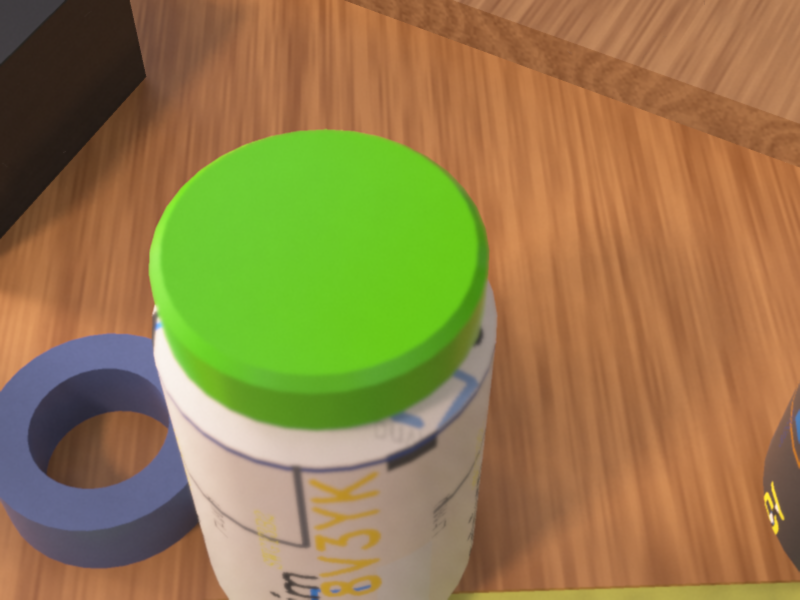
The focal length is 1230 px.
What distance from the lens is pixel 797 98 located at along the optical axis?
351mm

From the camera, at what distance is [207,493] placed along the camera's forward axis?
22.7 centimetres

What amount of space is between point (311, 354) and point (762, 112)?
0.207 metres

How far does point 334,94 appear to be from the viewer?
14.71 inches

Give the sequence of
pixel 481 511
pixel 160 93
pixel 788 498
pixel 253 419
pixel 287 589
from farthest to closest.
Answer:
1. pixel 160 93
2. pixel 481 511
3. pixel 788 498
4. pixel 287 589
5. pixel 253 419

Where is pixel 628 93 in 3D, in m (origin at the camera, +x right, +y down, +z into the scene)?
(0.068, -0.062, 0.368)

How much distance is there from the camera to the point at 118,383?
0.295m

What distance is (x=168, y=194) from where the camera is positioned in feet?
1.145

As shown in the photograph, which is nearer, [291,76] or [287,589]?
[287,589]

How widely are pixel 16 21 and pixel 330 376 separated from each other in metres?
0.183

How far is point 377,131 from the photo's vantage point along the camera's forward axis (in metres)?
0.364

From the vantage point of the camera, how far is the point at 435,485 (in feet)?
0.719

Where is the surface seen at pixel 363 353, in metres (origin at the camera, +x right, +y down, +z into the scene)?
(-0.006, 0.008, 0.188)

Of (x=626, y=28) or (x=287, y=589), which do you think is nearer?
(x=287, y=589)

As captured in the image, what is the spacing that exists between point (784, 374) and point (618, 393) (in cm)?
4.3

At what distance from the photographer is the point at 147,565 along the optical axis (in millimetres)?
281

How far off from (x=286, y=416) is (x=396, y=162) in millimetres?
50
